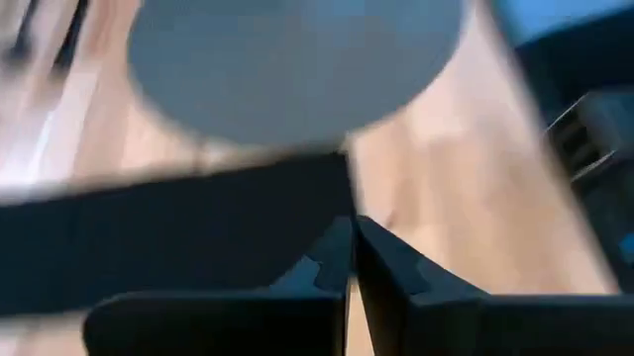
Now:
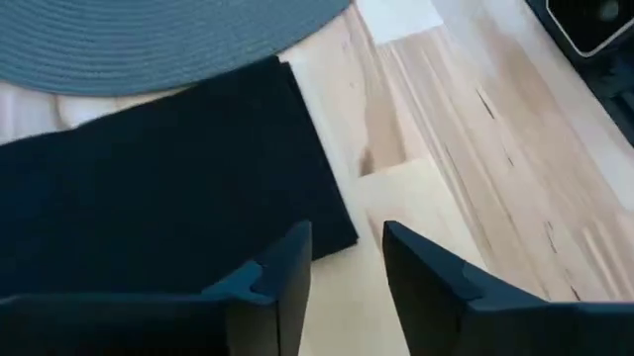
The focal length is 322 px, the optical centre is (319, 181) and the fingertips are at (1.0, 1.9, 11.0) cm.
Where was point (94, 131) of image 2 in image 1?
[217, 180]
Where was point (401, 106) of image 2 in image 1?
[425, 189]
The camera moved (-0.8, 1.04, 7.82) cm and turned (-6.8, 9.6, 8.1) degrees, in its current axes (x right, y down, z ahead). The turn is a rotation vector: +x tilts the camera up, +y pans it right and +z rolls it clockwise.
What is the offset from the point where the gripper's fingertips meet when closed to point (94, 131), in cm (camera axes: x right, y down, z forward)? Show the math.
Same point in image 1: (217, 180)
Lens distortion: small
Corrected for the turn = (217, 180) rotated by (6.8, -9.6, -8.1) degrees = (151, 160)
Shift in x = 151 − 94 = 57 px
Pixels from centre = 151 − 319 = -168 px
Depth = (focal length × move right − pixels from centre × move ahead) / shift = (322 × (-0.8) − (-168) × 7.82) / 57 = (-257.6 − (-1313.76)) / 57 = 1056.16 / 57 = 18.5 cm
Right of the camera ≈ -13.2 cm
Down from the camera ≈ -2.9 cm
From the fingertips = (right, down, depth) − fingertips = (-13.2, -2.9, 18.5) − (1.0, 1.9, 11.0) = (-14.2, -4.8, 7.5) cm
If I closed now, would that point be between the fingertips? no
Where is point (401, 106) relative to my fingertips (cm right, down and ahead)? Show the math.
Same point in image 1: (425, 189)
Lens distortion: small
Corrected for the turn = (425, 189) rotated by (6.8, -9.6, -8.1) degrees = (366, 140)
Shift in x = 366 − 401 = -35 px
Pixels from centre = 366 − 319 = 47 px
Depth = (focal length × move right − pixels from centre × move ahead) / shift = (322 × (-0.8) − 47 × 7.82) / (-35) = (-257.6 − 367.54) / (-35) = -625.14 / (-35) = 17.9 cm
Right of the camera = (x − centre x) × depth / focal length = (401 − 319) × 17.9 / 322 = 4.6 cm
Down from the camera = (y − centre y) × depth / focal length = (106 − 181) × 17.9 / 322 = -4.2 cm
From the fingertips = (right, down, depth) − fingertips = (4.6, -4.2, 17.9) − (1.0, 1.9, 11.0) = (3.6, -6.1, 6.9) cm
If I closed now, would that point be between the fingertips? no
